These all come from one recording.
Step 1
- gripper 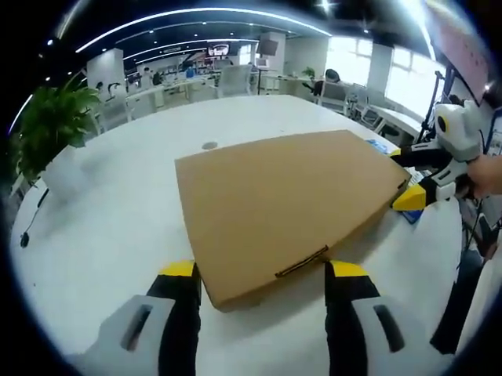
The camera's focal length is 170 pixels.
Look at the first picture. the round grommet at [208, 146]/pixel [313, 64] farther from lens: pixel [313, 64]
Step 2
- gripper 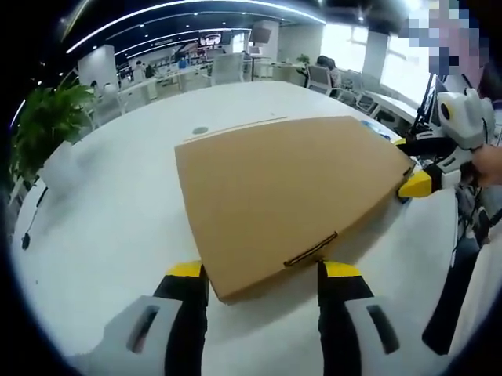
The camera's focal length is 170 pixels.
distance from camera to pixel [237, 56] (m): 1.74
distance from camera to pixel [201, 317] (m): 0.06
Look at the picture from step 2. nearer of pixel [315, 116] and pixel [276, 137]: pixel [276, 137]
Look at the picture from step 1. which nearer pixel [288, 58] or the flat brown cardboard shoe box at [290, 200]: flat brown cardboard shoe box at [290, 200]
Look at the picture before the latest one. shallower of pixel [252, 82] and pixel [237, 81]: pixel [237, 81]
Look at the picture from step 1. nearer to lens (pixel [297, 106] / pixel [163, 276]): pixel [163, 276]
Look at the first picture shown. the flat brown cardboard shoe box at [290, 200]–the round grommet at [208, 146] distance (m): 0.31
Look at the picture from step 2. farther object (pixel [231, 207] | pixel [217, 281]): pixel [231, 207]
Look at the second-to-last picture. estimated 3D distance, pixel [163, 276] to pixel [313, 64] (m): 5.98
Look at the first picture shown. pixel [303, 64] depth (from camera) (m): 4.25
